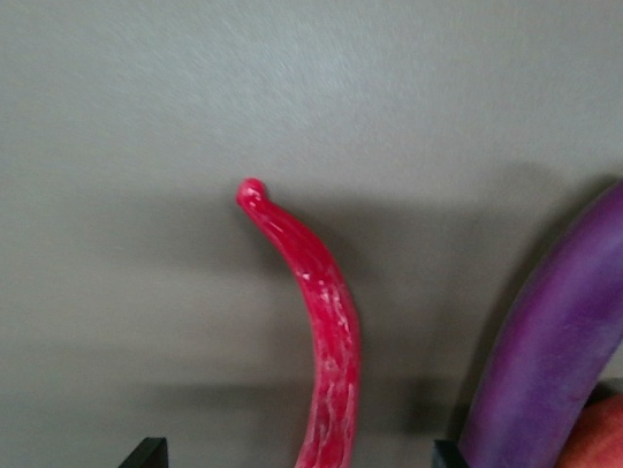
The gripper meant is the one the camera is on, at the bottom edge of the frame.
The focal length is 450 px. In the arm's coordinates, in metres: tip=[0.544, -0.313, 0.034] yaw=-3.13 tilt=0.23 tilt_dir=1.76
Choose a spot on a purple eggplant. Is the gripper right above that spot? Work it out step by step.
Purple eggplant: pixel (567, 355)
Where the gripper would land: (302, 386)
Gap right in the picture: about 0.101 m
Gap up in the picture: about 0.030 m
Picture right, in the arm's axes = (cos(yaw), sin(yaw)) = (cos(-3.13), sin(-3.13)) = (-1.000, -0.012)
Picture up, in the arm's axes = (-sin(yaw), cos(yaw)) = (0.012, -1.000)
Move = gap right * picture right + gap up * picture up = 0.101 * (-1.000, -0.012) + 0.030 * (0.012, -1.000) = (-0.101, -0.031) m
Target = tip + move = (0.544, -0.313) + (-0.101, -0.031) = (0.443, -0.344) m
Distance to move = sqrt((-0.101)^2 + (-0.031)^2) = 0.106 m
Lined up (within 0.02 m)? 0.106 >= 0.02, so no
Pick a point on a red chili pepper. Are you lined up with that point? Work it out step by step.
Red chili pepper: pixel (323, 367)
Where the gripper would land: (302, 386)
Gap right in the picture: about 0.009 m
Gap up in the picture: about 0.018 m
Picture right, in the arm's axes = (cos(yaw), sin(yaw)) = (cos(-3.13), sin(-3.13)) = (-1.000, -0.012)
Picture up, in the arm's axes = (-sin(yaw), cos(yaw)) = (0.012, -1.000)
Move = gap right * picture right + gap up * picture up = 0.009 * (-1.000, -0.012) + 0.018 * (0.012, -1.000) = (-0.009, -0.018) m
Target = tip + move = (0.544, -0.313) + (-0.009, -0.018) = (0.535, -0.331) m
Distance to move = sqrt((-0.009)^2 + (-0.018)^2) = 0.02012 m
Lined up (within 0.02 m)? 0.02012 >= 0.02, so no
